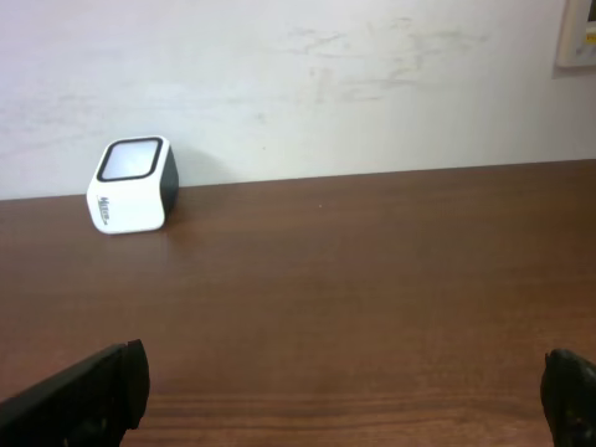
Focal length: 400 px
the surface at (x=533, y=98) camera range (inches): 21.4
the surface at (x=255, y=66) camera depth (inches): 21.8
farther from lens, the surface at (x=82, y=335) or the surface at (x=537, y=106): surface at (x=537, y=106)
